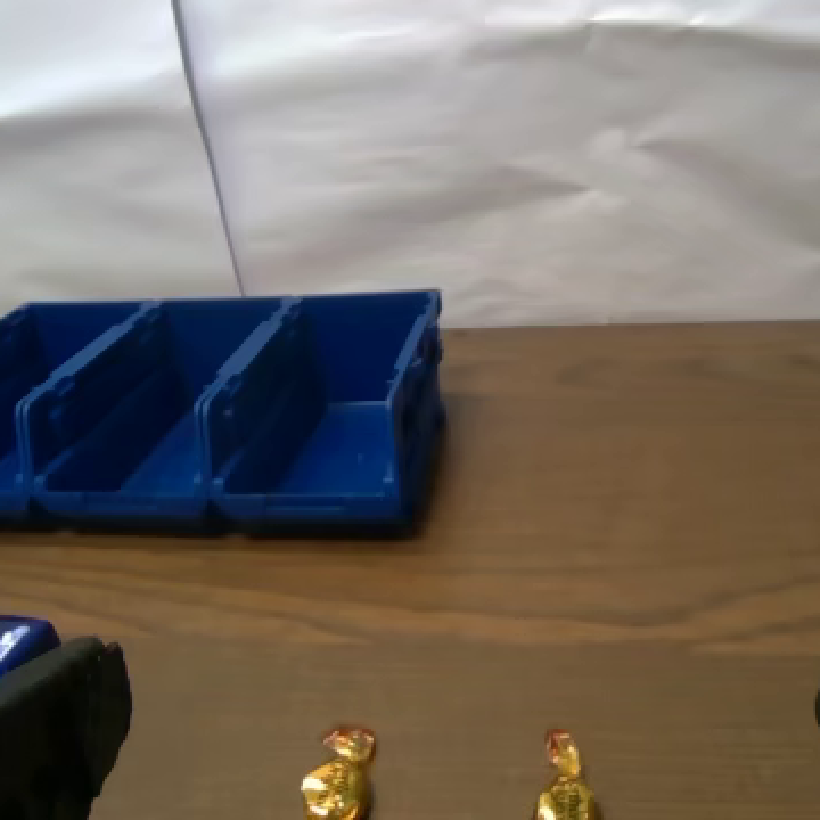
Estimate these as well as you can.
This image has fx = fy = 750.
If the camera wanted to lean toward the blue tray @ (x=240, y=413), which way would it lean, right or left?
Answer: left
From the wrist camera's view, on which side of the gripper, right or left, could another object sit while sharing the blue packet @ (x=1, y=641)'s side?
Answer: left
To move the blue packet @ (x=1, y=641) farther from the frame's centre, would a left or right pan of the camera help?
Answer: right
